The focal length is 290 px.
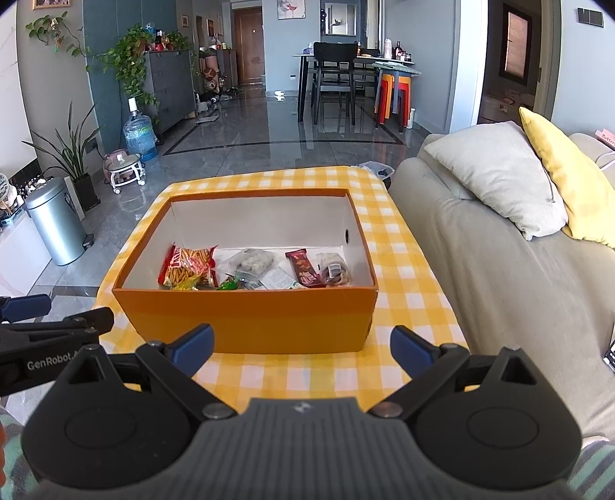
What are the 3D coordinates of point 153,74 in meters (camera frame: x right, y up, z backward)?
(-1.402, 1.726, -2.006)

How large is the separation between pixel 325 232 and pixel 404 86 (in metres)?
2.523

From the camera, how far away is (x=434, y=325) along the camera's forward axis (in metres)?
0.372

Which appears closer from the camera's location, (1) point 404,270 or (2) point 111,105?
(1) point 404,270

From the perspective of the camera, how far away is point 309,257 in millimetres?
486

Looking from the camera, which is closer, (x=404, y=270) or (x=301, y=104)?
(x=404, y=270)

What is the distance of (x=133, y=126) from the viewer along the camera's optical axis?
1.895 meters

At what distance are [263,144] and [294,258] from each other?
2.065 m

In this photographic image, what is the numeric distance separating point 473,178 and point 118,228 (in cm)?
160.2

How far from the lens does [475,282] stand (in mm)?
514

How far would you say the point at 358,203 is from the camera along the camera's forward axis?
62.4 cm

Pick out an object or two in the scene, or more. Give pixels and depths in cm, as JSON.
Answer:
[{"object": "white cushion", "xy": [496, 173], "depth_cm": 57.5}, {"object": "yellow-and-white checked tablecloth", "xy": [308, 373], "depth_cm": 32.5}]

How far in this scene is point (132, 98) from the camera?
1.808m

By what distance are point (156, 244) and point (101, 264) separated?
1.014 meters

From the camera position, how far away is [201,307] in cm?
28.4

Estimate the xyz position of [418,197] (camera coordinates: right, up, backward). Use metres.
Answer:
(0.337, 0.183, -0.787)

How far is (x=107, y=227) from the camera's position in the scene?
52.73 inches

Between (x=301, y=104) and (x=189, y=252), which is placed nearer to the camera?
(x=189, y=252)
